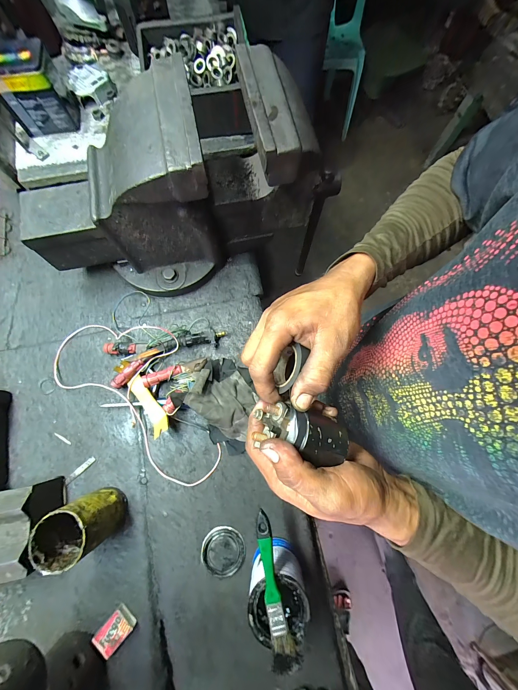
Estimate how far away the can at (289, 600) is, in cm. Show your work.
Edge pixels: (285, 540), (298, 646)
Physical size parallel to the image plane ~ 16.5 cm
Apparent size = sqrt((298 - 285)**2 + (646 - 540)**2) = 107 px
Focal length ~ 250 px
Depth = focal length * physical size / apparent size = 250 * 16.5 / 107 = 38.6 cm
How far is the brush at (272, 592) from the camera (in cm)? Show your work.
Edge pixels: (262, 510), (283, 673)
Physical size parallel to the image plane ~ 22.1 cm
Apparent size = sqrt((283 - 262)**2 + (673 - 510)**2) = 164 px
Depth = focal length * physical size / apparent size = 250 * 22.1 / 164 = 33.7 cm
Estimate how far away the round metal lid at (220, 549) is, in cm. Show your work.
Edge pixels: (223, 526), (223, 578)
Physical size parallel to the image plane ~ 9.2 cm
Apparent size = 578 - 526 = 52 px
Depth = focal length * physical size / apparent size = 250 * 9.2 / 52 = 44.2 cm
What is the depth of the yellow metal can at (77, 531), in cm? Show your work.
Edge pixels: (30, 564), (122, 492)
Physical size parallel to the image plane ~ 18.3 cm
Apparent size = sqrt((122 - 30)**2 + (564 - 492)**2) = 117 px
Depth = focal length * physical size / apparent size = 250 * 18.3 / 117 = 39.1 cm
